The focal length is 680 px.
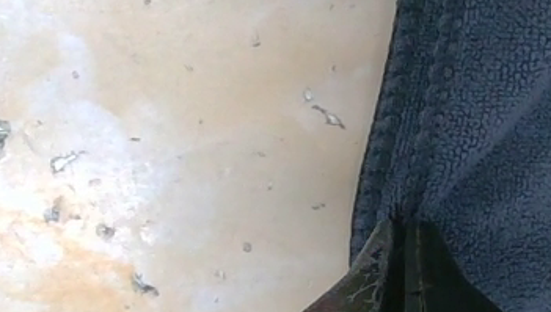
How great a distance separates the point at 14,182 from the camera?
0.15 m

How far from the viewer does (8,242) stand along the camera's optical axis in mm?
152

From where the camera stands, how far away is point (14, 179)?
0.483 ft

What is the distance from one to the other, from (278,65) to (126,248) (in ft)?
0.17

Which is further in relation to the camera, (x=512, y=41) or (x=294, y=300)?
(x=294, y=300)

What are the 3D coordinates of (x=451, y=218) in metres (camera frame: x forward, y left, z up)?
(0.150, -0.040, -0.014)

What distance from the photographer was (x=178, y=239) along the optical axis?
0.15 meters

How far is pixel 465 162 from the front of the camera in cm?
14.4

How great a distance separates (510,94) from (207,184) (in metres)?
0.07

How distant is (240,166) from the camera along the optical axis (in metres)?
0.15

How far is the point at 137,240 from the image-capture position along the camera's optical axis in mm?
152

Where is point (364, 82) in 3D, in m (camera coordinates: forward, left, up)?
(0.140, -0.019, 0.015)

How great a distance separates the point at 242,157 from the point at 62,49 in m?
0.04

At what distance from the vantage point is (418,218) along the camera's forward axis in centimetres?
14.8

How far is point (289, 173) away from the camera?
14.7 centimetres

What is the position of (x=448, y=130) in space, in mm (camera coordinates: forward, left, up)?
(142, -37, 5)

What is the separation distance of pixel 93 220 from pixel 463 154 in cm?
7.8

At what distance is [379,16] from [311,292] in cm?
6.4
